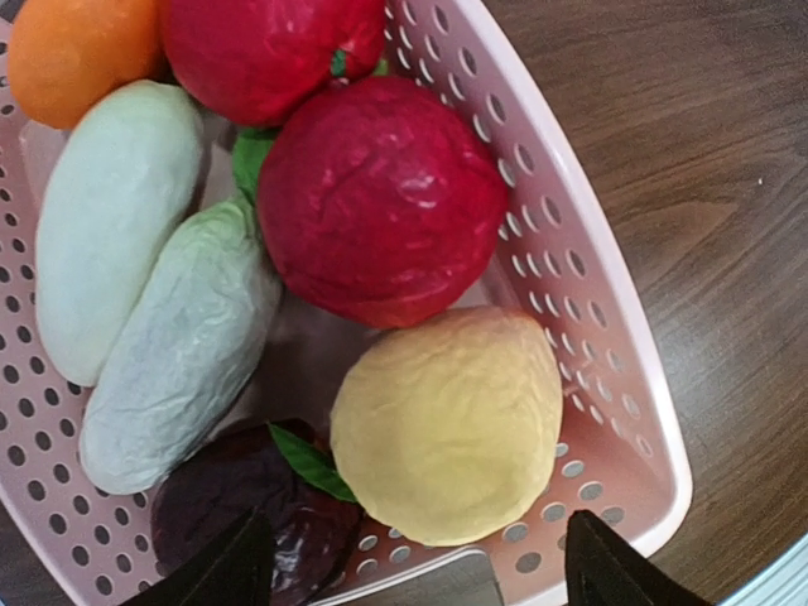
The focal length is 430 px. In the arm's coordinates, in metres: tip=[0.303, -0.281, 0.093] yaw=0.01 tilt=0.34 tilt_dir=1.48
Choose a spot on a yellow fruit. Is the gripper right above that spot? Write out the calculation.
Yellow fruit: pixel (447, 413)
Spot straight below the gripper: (417, 509)
Offset right in the picture ≈ 0.007 m
Offset up in the picture ≈ 0.028 m
Picture right, in the arm's axes = (cos(yaw), sin(yaw)) = (cos(0.01), sin(0.01)) = (1.000, 0.010)
Picture up, in the arm's axes = (-sin(yaw), cos(yaw)) = (-0.010, 1.000)
Move = offset right × picture right + offset up × picture up = 0.007 × (1.000, 0.010) + 0.028 × (-0.010, 1.000) = (0.007, 0.028) m
Target = tip + move = (0.303, -0.281) + (0.007, 0.028) = (0.310, -0.253) m
Length of the move = √(0.007² + 0.028²) = 0.029 m
Lined up (within 0.02 m)? 0.029 ≥ 0.02, so no
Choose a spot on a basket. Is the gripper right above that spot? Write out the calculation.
Basket: pixel (77, 527)
Spot straight below the gripper: (417, 509)
Offset right in the picture ≈ -0.130 m
Offset up in the picture ≈ -0.030 m
Picture right, in the arm's axes = (cos(yaw), sin(yaw)) = (cos(0.01), sin(0.01)) = (1.000, 0.010)
Picture up, in the arm's axes = (-sin(yaw), cos(yaw)) = (-0.010, 1.000)
Move = offset right × picture right + offset up × picture up = -0.130 × (1.000, 0.010) + (-0.030) × (-0.010, 1.000) = (-0.130, -0.031) m
Target = tip + move = (0.303, -0.281) + (-0.130, -0.031) = (0.173, -0.312) m
Length of the move = √((-0.130)² + (-0.031)²) = 0.134 m
Lined up (within 0.02 m)? 0.134 ≥ 0.02, so no
